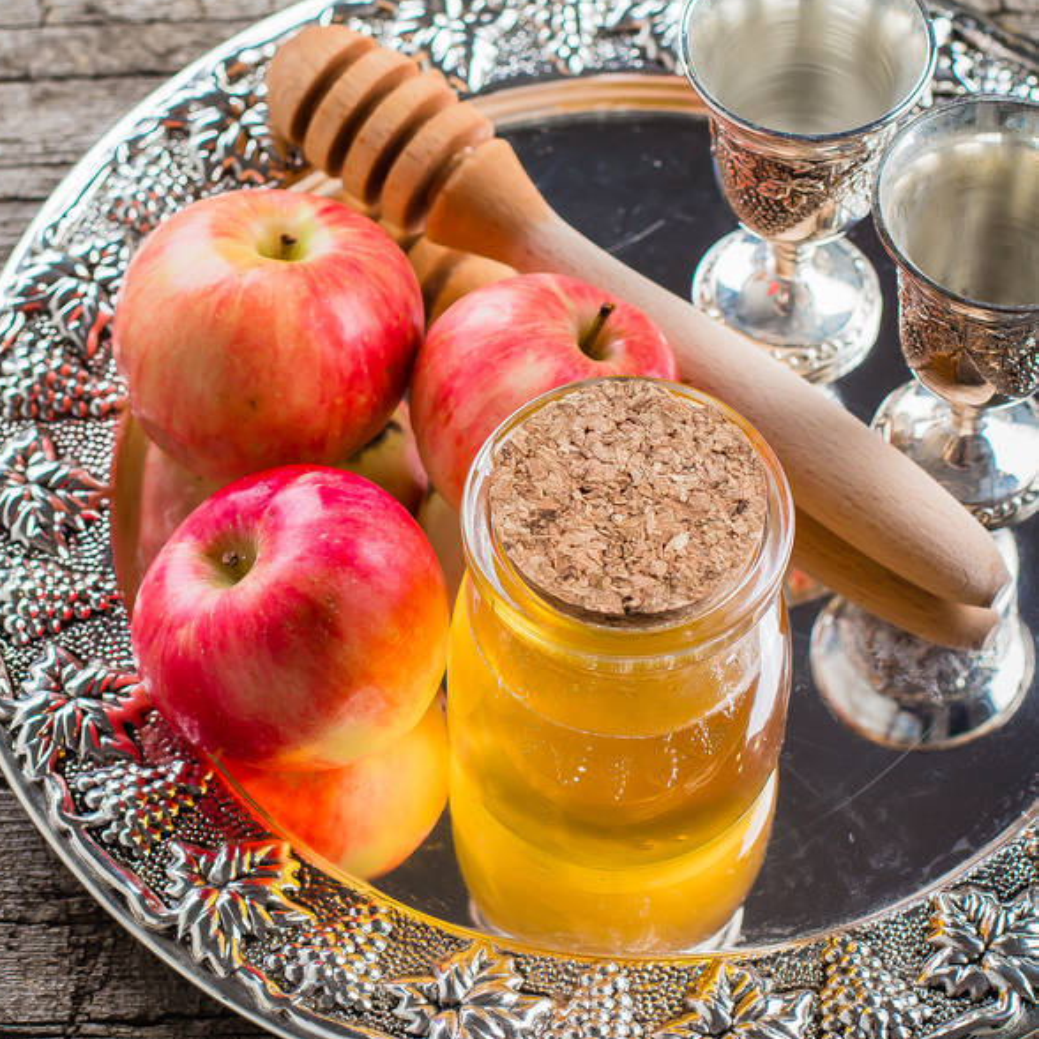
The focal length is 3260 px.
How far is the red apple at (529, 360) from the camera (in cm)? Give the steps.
Opposite edges: (421, 461), (653, 323)
Real size ~ 5.1 cm
Apparent size = sqrt((653 - 421)**2 + (461 - 323)**2) = 270 px
Depth = focal length * real size / apparent size = 3260 * 5.1 / 270 = 61.6 cm
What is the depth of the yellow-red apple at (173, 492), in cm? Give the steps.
Opposite edges: (109, 519), (407, 411)
Real size ~ 6.3 cm
Apparent size = sqrt((407 - 109)**2 + (519 - 411)**2) = 317 px
Depth = focal length * real size / apparent size = 3260 * 6.3 / 317 = 64.8 cm
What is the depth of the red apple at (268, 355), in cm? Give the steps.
Opposite edges: (112, 336), (423, 336)
Real size ~ 5.9 cm
Apparent size = 423 - 112 = 311 px
Depth = focal length * real size / apparent size = 3260 * 5.9 / 311 = 61.8 cm
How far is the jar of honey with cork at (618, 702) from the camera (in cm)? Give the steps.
Opposite edges: (625, 377), (611, 955)
Real size ~ 10.2 cm
Apparent size = sqrt((625 - 611)**2 + (955 - 377)**2) = 578 px
Depth = focal length * real size / apparent size = 3260 * 10.2 / 578 = 57.5 cm
